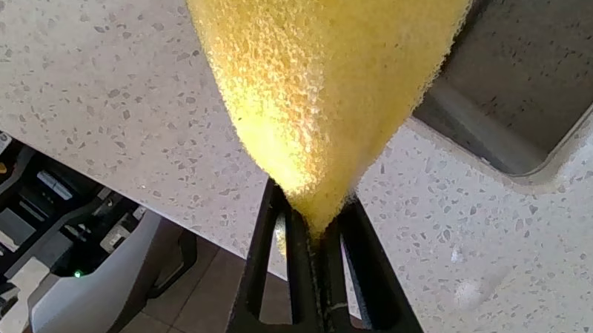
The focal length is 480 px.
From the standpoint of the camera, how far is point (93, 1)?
0.673 ft

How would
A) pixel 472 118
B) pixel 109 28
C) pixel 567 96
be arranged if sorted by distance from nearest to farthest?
pixel 109 28 → pixel 567 96 → pixel 472 118

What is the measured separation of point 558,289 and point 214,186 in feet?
0.606

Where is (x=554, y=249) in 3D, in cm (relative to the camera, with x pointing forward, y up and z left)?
(24.4, -4.2, -12.7)

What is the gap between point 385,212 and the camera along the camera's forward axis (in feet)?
0.778

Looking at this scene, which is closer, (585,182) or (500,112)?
(585,182)

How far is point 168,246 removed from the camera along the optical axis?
94.7 centimetres

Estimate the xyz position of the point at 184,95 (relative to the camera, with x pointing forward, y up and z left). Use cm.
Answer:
(21.8, 3.3, 5.2)

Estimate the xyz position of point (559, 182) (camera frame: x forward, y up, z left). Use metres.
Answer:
(0.233, -0.008, -0.123)

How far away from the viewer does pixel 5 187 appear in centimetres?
79.7

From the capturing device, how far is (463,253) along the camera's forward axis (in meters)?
0.244

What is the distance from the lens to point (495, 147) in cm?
27.3

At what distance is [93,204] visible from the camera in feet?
2.941

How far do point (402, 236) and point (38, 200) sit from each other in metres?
0.785

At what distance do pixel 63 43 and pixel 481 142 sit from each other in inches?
8.80

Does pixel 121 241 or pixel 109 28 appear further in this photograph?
pixel 121 241

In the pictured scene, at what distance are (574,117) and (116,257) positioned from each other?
888 mm

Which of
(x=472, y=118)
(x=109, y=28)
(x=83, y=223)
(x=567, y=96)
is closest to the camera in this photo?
(x=109, y=28)

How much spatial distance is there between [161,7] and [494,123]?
0.662 feet

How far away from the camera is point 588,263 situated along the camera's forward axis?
24.6 cm

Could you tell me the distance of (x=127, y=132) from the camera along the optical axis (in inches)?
8.79

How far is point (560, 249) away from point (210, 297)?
993 millimetres
